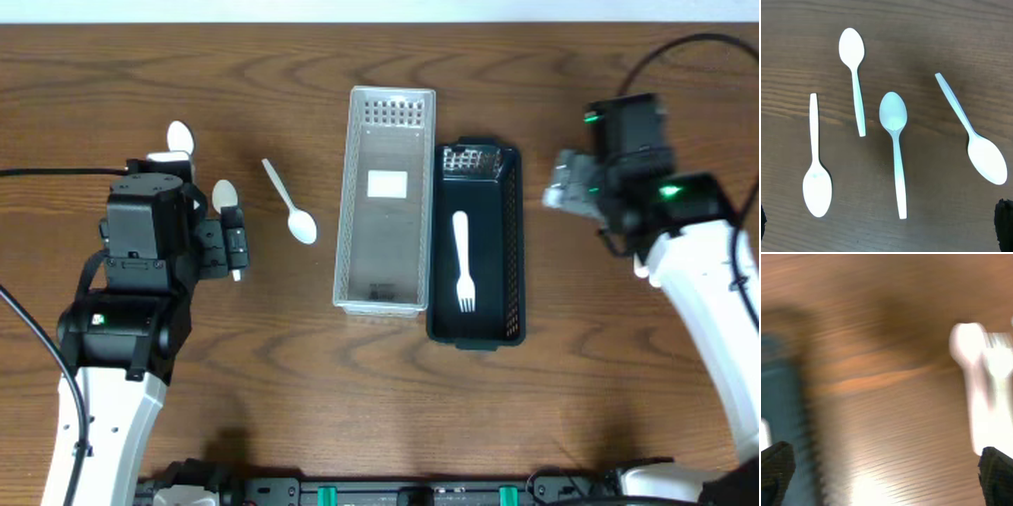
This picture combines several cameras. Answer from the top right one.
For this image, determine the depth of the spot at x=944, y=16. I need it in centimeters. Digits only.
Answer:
39.0
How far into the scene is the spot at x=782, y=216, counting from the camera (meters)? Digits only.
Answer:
0.304
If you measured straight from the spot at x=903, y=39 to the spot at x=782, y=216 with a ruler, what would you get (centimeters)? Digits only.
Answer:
30.1
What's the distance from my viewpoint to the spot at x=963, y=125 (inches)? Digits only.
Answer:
13.0
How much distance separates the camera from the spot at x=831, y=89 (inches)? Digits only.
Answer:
14.1
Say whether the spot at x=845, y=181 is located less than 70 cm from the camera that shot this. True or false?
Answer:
true
